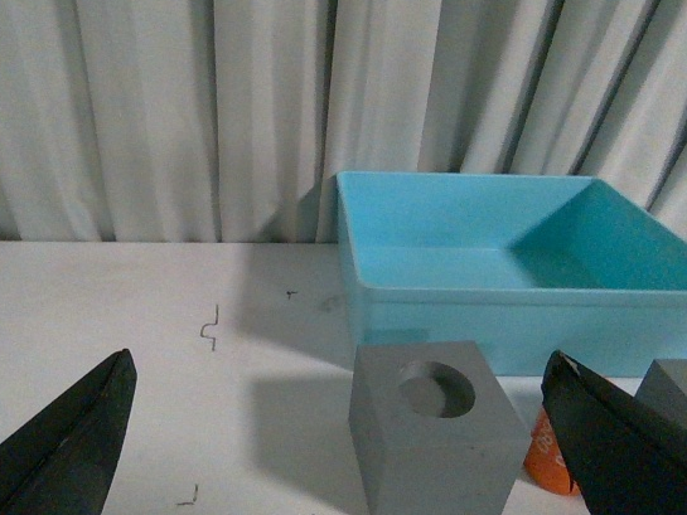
Operator: Figure out if the end effector must move up or down in its own image frame to point at the round-recess cube. Answer in a sentence.
Robot: To face the round-recess cube head-on, the arm should shift in its camera frame down.
Operator: If I wanted my jaws lined up with the round-recess cube, how far would I slide sideways? No need to be exact. Answer in a sentence.
Robot: The TCP must translate sideways to align with the round-recess cube, by 8 centimeters to the right.
Operator: Would the round-recess cube remain out ahead of the end effector after it moves 5 centimeters forward? Answer yes or no.
Robot: Yes.
